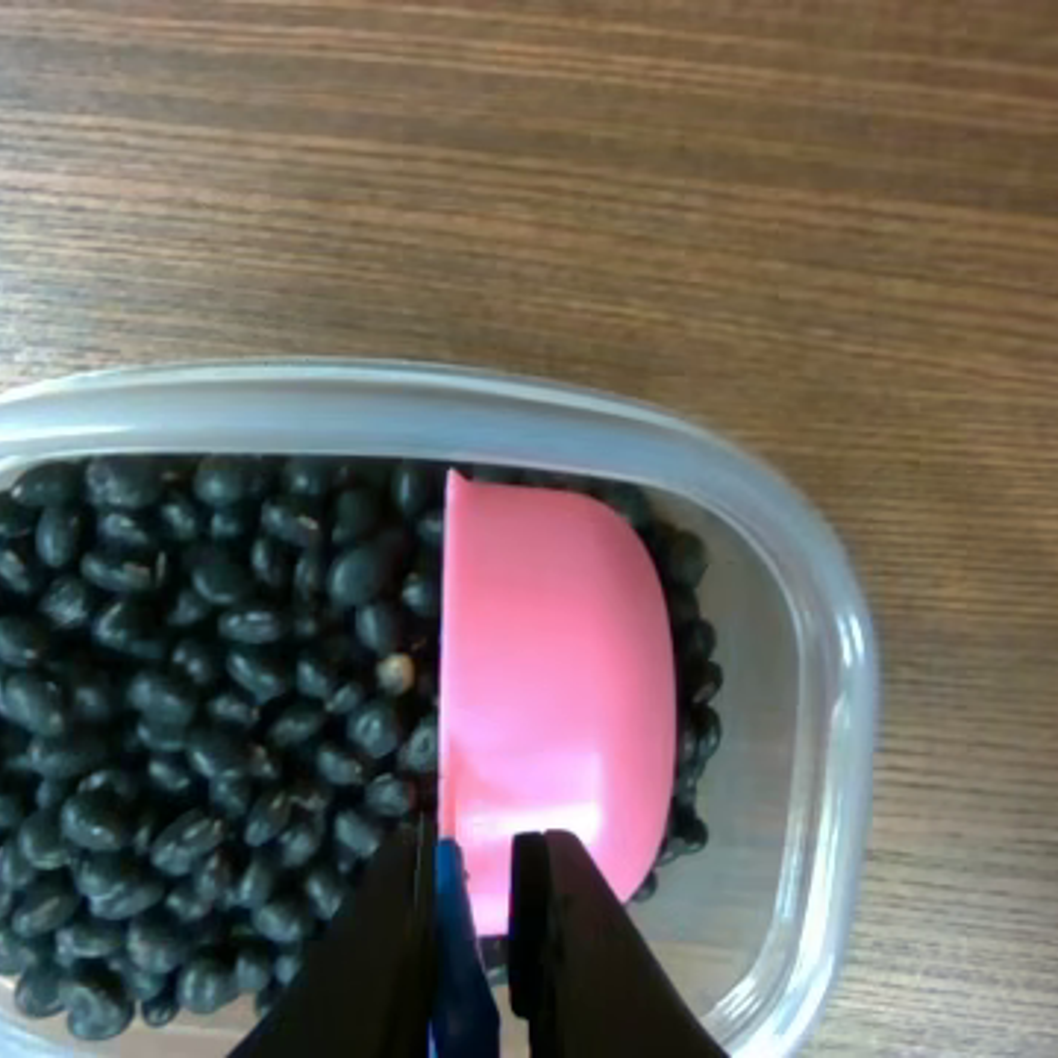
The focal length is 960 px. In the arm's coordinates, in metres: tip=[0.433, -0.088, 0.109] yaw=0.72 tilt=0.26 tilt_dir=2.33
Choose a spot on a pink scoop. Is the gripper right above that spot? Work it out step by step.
Pink scoop: pixel (559, 642)
Going straight down, the gripper lands at: (490, 738)
Error right in the image ≈ 0.011 m
Error up in the image ≈ 0.012 m
Image right, in the arm's axes = (cos(yaw), sin(yaw)) = (cos(0.72), sin(0.72)) = (0.752, 0.659)
Image up, in the arm's axes = (-sin(yaw), cos(yaw)) = (-0.659, 0.752)
Move = error right * image right + error up * image up = 0.011 * (0.752, 0.659) + 0.012 * (-0.659, 0.752) = (0.000, 0.016) m
New position = tip + move = (0.433, -0.088) + (0.000, 0.016) = (0.433, -0.072) m
Distance to move = sqrt(0.000^2 + 0.016^2) = 0.016 m
Lined up (within 0.02 m)? 0.016 < 0.02, so yes
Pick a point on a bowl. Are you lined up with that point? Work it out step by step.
Bowl: pixel (747, 912)
Going straight down, the gripper lands at: (490, 738)
Error right in the image ≈ 0.059 m
Error up in the image ≈ -0.075 m
Image right, in the arm's axes = (cos(yaw), sin(yaw)) = (cos(0.72), sin(0.72)) = (0.752, 0.659)
Image up, in the arm's axes = (-sin(yaw), cos(yaw)) = (-0.659, 0.752)
Move = error right * image right + error up * image up = 0.059 * (0.752, 0.659) + (-0.075) * (-0.659, 0.752) = (0.094, -0.018) m
New position = tip + move = (0.433, -0.088) + (0.094, -0.018) = (0.527, -0.106) m
Distance to move = sqrt(0.094^2 + (-0.018)^2) = 0.096 m
Lined up (within 0.02 m)? 0.096 >= 0.02, so no
